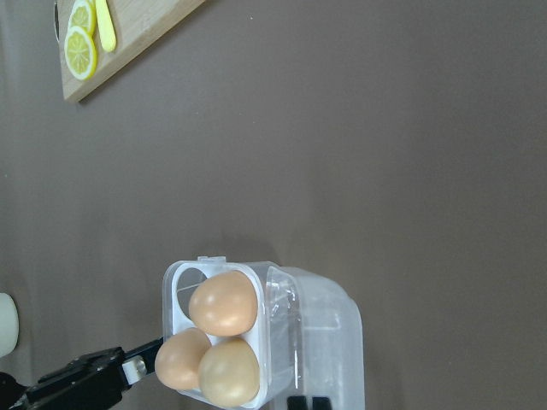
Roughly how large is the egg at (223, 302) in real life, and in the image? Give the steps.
Real size ≈ 4.0 cm
Edges: (223, 273), (223, 336)
Size in the image = 336 - 273 = 63 px
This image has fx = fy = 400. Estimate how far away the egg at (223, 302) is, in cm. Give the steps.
Distance = focal length · real size / size in the image = 400 · 4.0 / 63 = 25.4 cm
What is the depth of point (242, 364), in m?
0.244
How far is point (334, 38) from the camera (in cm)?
26.7
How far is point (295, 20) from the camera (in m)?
0.288
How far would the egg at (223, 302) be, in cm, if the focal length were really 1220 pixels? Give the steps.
Distance = focal length · real size / size in the image = 1220 · 4.0 / 63 = 77.5 cm
